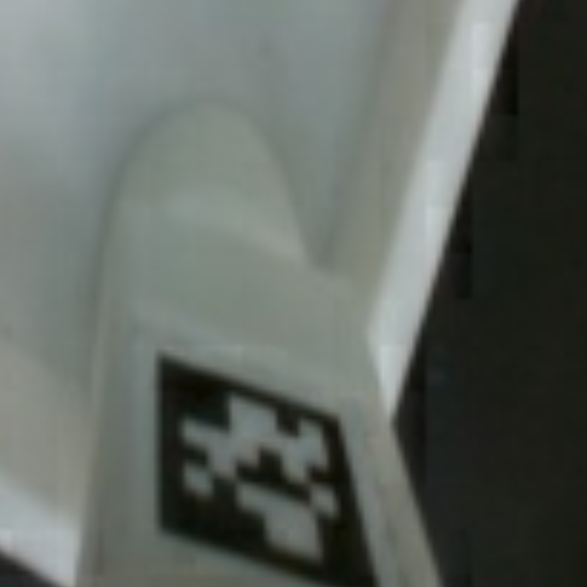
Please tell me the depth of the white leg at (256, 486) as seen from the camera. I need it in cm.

8.6 cm

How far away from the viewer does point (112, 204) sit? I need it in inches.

5.8 in

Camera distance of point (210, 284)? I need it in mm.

109 mm

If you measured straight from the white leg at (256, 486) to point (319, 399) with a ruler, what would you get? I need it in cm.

1.6 cm

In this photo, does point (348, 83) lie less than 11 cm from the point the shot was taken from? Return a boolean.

false

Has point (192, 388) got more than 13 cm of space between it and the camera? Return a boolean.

false

